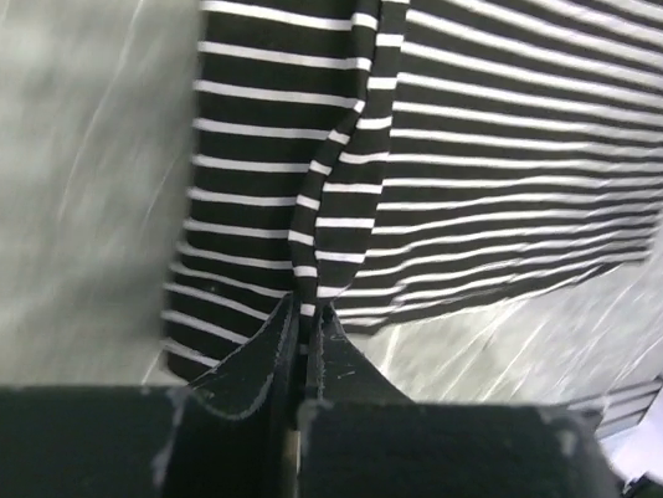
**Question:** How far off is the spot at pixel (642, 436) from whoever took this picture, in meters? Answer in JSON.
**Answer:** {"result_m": 0.636}

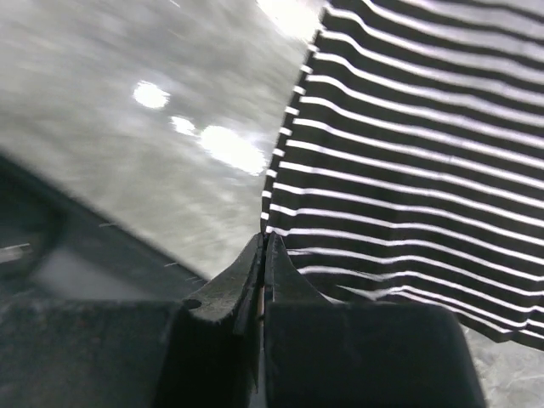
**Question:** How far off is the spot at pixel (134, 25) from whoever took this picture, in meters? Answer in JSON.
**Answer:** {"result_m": 0.180}

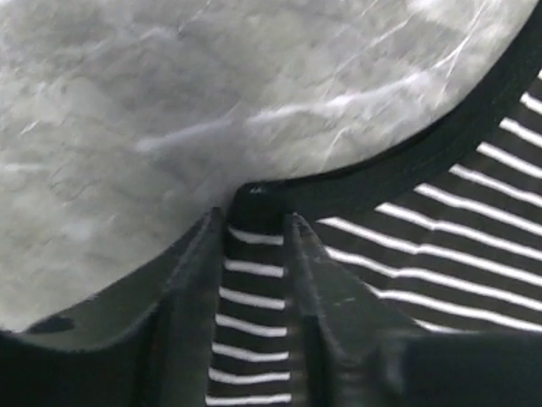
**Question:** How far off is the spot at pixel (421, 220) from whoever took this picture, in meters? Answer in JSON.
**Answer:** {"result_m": 0.179}

